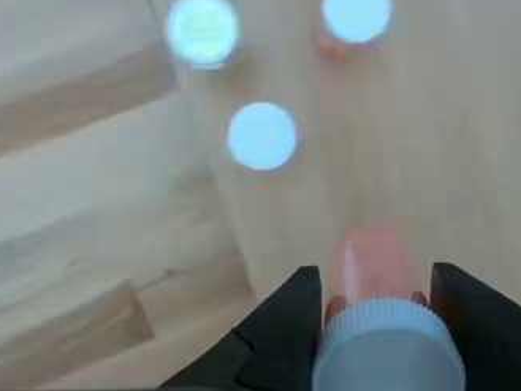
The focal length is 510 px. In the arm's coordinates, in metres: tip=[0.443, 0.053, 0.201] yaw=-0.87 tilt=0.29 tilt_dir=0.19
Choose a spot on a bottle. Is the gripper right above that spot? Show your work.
Bottle: at (379, 339)
Going straight down, the gripper lands at: (372, 290)
Offset right in the image ~ -0.007 m
Offset up in the image ~ 0.002 m
Image right, in the arm's axes = (cos(yaw), sin(yaw)) = (cos(-0.87), sin(-0.87)) = (0.645, -0.764)
Image up, in the arm's axes = (-sin(yaw), cos(yaw)) = (0.764, 0.645)
Move = offset right * image right + offset up * image up = -0.007 * (0.645, -0.764) + 0.002 * (0.764, 0.645) = (-0.003, 0.007) m
Target = tip + move = (0.443, 0.053) + (-0.003, 0.007) = (0.440, 0.060) m
Distance to move = sqrt((-0.003)**2 + 0.007**2) = 0.008 m
Lined up (within 0.02 m)? 0.008 < 0.02, so yes
